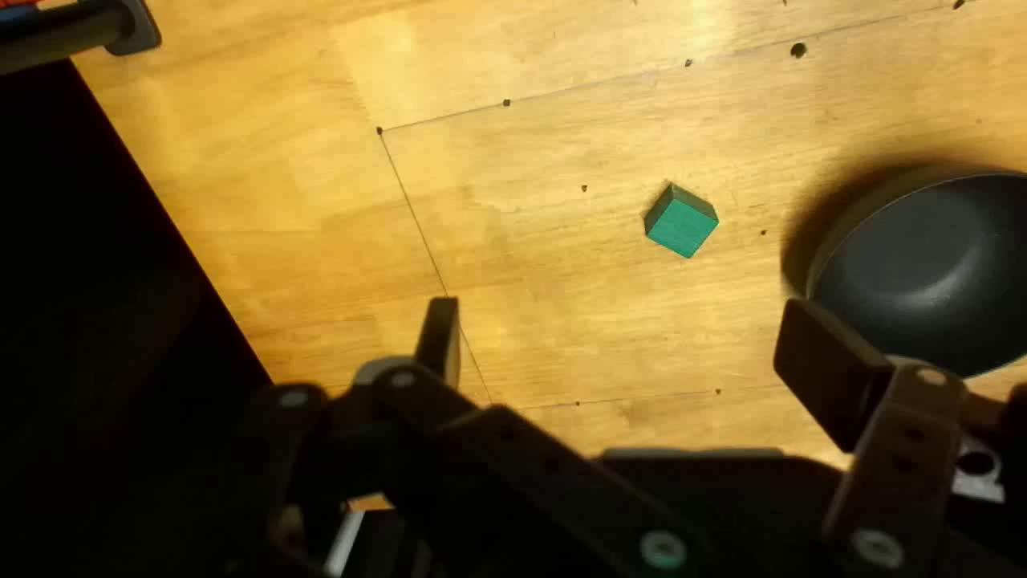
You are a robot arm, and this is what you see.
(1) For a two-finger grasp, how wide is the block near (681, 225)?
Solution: 5.2 cm
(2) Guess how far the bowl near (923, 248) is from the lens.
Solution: 48.1 cm
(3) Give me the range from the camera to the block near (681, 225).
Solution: 46.7 cm
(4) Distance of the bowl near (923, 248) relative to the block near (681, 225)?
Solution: 20.2 cm
